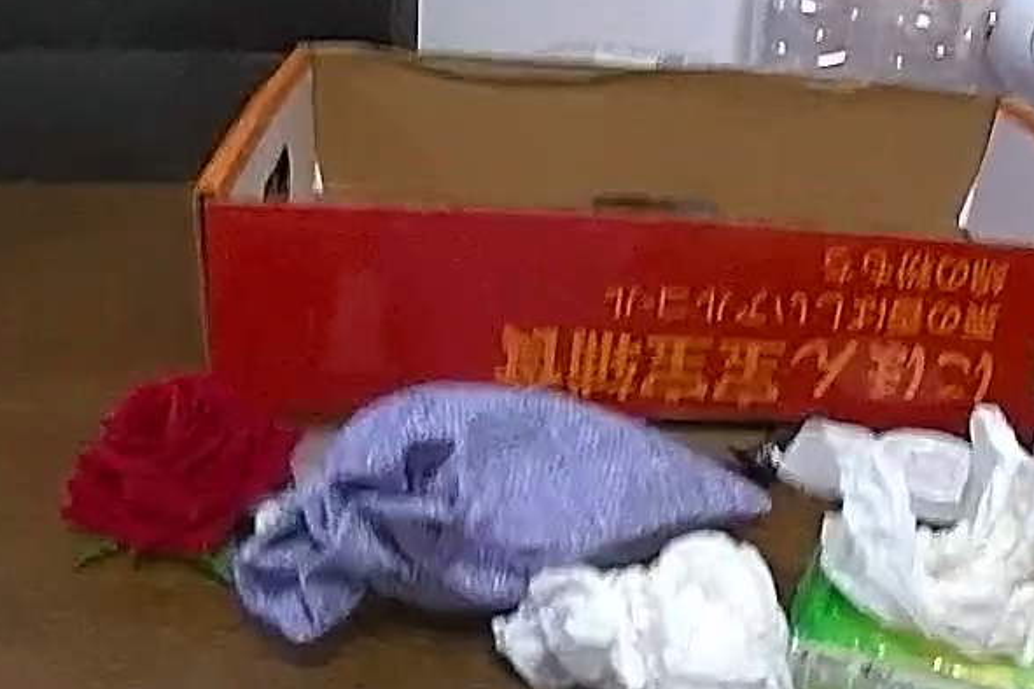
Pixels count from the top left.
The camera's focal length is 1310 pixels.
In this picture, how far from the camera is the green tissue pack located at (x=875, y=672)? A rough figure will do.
0.26 m.
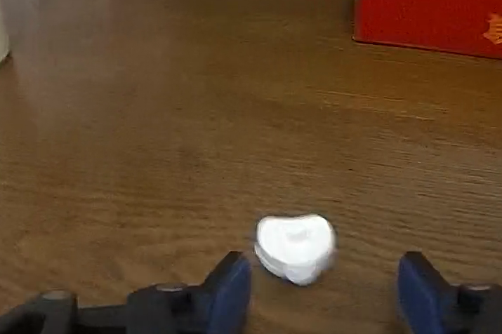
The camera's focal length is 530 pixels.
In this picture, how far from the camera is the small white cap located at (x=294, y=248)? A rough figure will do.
0.18 m.
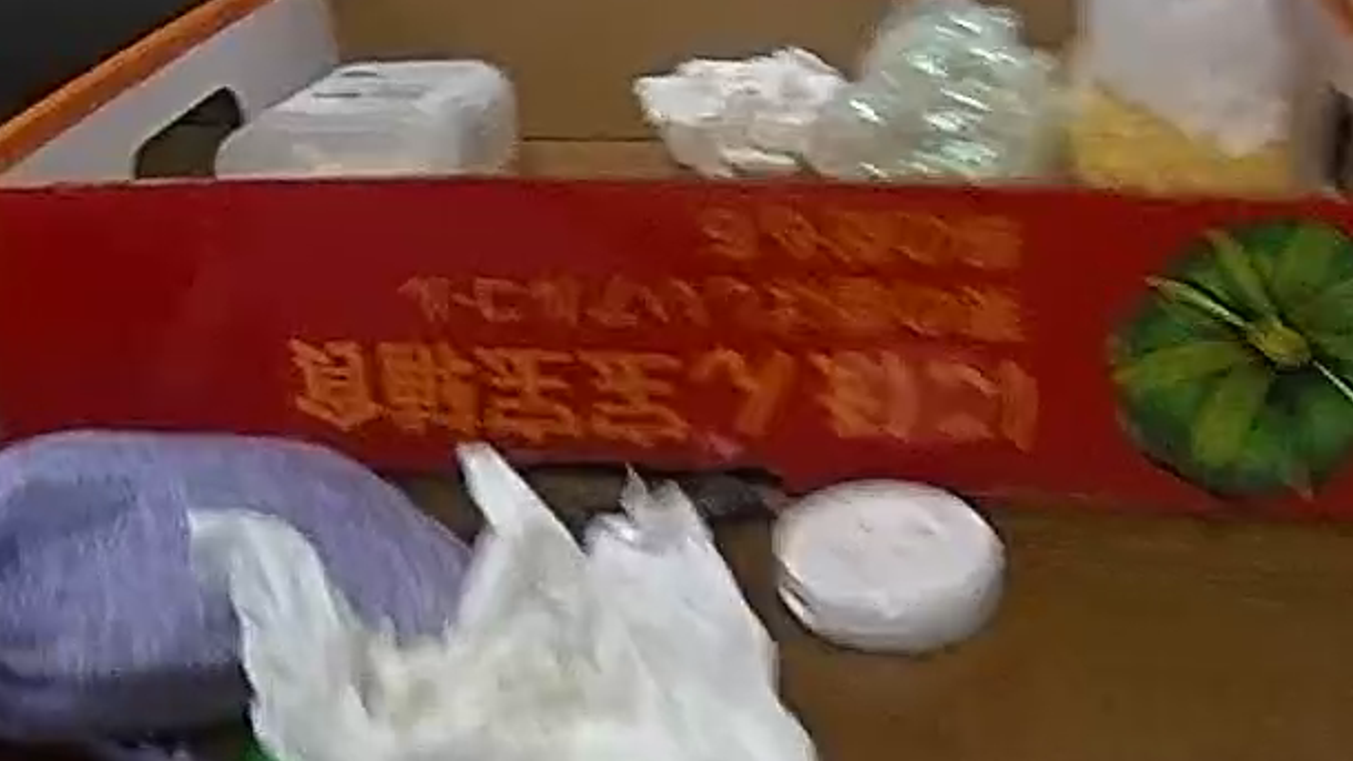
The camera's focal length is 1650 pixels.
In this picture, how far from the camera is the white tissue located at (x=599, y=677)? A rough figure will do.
0.22 m.
